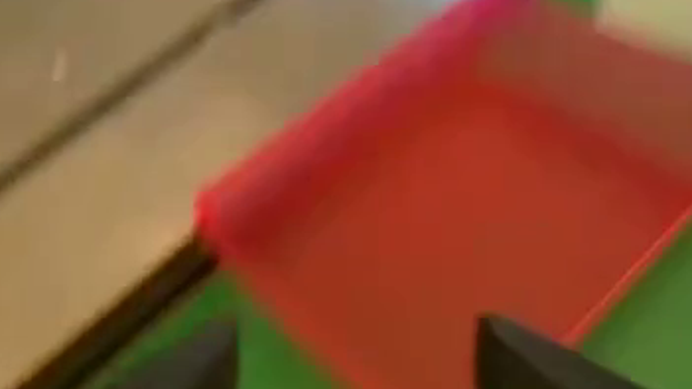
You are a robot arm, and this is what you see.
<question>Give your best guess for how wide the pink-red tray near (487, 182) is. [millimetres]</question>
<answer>247 mm</answer>
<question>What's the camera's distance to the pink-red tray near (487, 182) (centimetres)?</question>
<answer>39.5 cm</answer>
